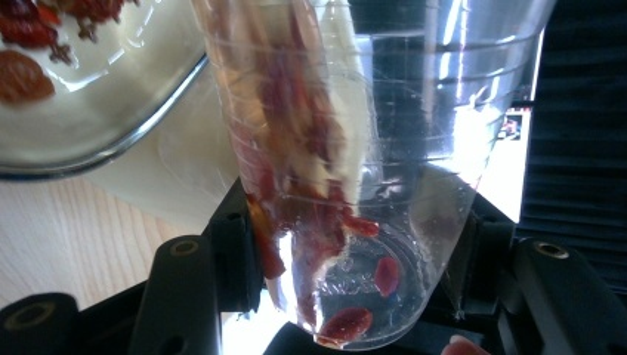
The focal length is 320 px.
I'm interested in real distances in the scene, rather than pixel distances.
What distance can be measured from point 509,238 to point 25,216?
0.23m

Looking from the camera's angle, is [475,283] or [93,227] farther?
[93,227]

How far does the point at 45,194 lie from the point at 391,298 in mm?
207

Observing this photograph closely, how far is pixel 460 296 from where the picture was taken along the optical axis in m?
0.08

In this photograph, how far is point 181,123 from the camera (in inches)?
6.83

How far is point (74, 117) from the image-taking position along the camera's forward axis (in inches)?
3.77

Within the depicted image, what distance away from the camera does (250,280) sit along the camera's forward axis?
0.08m

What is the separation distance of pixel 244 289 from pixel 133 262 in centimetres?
20.9

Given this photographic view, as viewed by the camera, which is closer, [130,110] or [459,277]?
[459,277]

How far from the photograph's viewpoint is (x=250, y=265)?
7.9 cm

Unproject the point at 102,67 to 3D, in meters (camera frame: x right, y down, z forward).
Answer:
(-0.071, -0.037, 0.108)

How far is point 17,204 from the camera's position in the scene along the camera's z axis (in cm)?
17.3

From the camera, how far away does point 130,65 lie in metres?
0.12

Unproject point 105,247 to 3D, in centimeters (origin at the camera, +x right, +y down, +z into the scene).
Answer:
(-14.4, 4.9, 22.3)

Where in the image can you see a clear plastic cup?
[355, 169]

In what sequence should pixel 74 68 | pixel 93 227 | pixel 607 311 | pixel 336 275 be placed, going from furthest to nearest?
pixel 93 227
pixel 74 68
pixel 336 275
pixel 607 311

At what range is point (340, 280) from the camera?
75 mm
